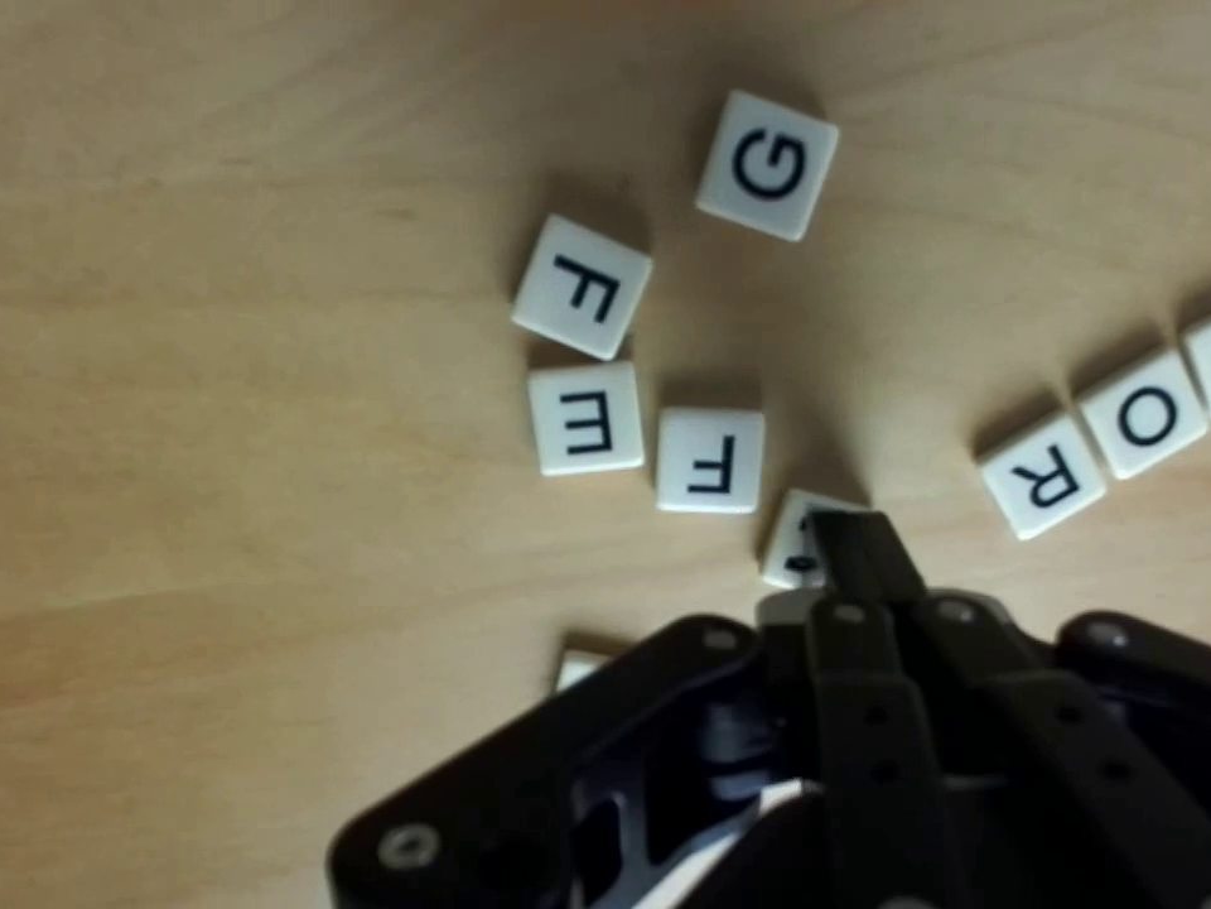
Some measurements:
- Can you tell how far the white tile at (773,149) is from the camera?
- That's 14.6 cm.
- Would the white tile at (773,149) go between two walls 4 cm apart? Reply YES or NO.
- YES
